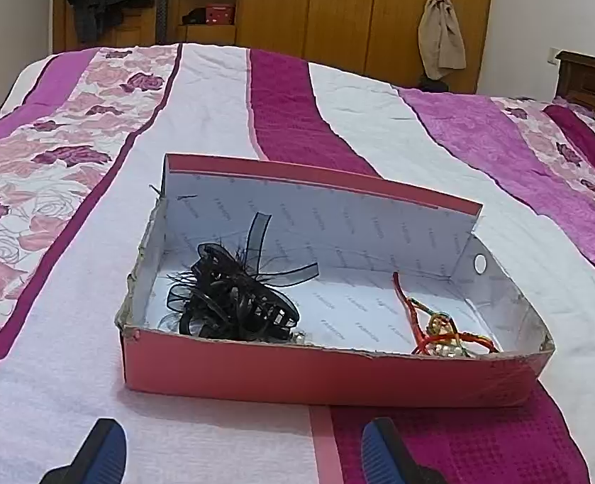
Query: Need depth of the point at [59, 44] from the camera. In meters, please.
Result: 2.653
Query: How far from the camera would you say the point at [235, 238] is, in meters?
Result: 0.358
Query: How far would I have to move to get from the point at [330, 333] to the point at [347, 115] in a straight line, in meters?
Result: 0.875
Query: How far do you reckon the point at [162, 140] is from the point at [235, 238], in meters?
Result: 0.382
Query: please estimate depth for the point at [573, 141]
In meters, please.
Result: 1.327
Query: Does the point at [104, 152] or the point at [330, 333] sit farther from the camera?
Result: point at [104, 152]
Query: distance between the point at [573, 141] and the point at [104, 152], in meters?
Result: 1.499
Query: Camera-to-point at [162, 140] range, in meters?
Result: 0.664
